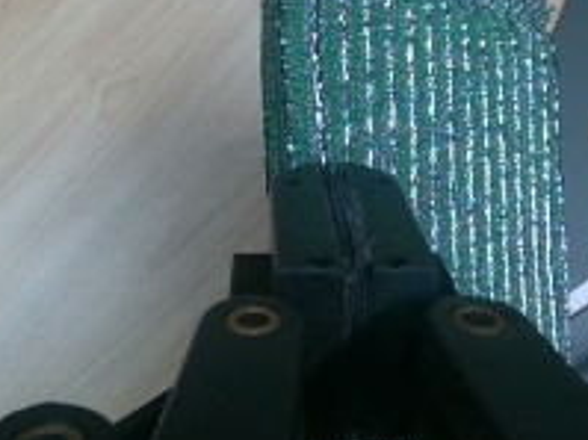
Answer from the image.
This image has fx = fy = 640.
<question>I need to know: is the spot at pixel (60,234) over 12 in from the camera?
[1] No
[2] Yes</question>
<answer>1</answer>
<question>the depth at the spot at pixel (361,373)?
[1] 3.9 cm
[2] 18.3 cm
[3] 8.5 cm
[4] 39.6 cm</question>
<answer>3</answer>
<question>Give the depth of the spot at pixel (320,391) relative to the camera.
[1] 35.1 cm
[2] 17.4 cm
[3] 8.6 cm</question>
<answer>3</answer>
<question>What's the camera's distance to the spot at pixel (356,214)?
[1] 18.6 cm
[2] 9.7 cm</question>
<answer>2</answer>
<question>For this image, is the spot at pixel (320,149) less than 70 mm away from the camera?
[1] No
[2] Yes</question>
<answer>1</answer>
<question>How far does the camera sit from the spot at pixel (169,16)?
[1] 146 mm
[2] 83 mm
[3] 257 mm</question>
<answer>3</answer>
